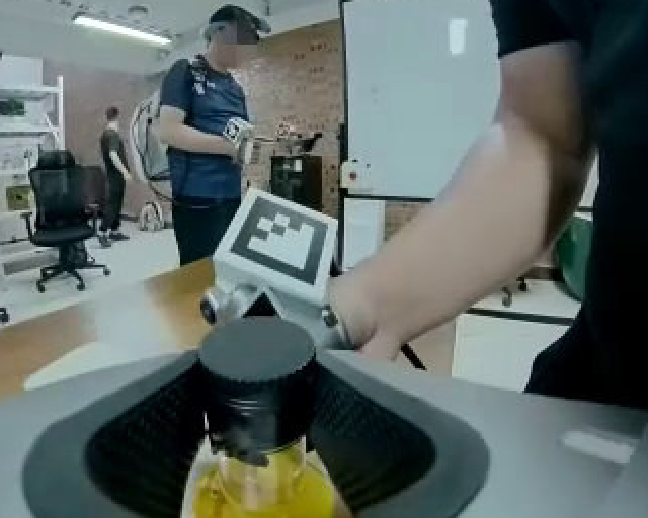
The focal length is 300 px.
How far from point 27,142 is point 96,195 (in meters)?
2.022

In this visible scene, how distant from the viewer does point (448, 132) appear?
1126 mm

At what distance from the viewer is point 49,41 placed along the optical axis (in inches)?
81.51

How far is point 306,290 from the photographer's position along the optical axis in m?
0.170

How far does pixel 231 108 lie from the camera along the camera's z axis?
105.9cm

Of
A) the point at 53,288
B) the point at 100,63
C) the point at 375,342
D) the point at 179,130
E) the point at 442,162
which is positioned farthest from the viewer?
the point at 100,63

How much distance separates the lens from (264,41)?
295.5 centimetres

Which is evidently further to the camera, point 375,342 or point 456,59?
point 456,59

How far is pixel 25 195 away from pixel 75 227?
850 mm

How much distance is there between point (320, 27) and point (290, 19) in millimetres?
429

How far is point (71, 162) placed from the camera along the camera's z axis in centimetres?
214.2

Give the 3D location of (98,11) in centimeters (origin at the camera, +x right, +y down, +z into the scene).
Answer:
(-246.4, -279.6, 214.1)

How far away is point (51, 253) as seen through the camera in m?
2.413

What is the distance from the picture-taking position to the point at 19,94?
5.723 ft

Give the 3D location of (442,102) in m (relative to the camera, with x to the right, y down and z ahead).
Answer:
(0.490, -0.597, 1.107)

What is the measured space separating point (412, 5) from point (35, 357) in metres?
1.609

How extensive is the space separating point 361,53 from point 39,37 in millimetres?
3786

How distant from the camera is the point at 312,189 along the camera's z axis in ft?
9.726

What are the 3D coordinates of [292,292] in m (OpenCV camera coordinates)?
(-0.017, 0.019, 0.169)

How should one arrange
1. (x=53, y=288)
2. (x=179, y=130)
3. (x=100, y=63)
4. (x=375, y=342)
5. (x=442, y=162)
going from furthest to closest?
(x=100, y=63), (x=53, y=288), (x=442, y=162), (x=179, y=130), (x=375, y=342)

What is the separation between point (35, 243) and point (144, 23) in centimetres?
309.9

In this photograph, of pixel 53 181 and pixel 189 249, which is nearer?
pixel 189 249

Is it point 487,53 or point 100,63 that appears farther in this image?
point 100,63
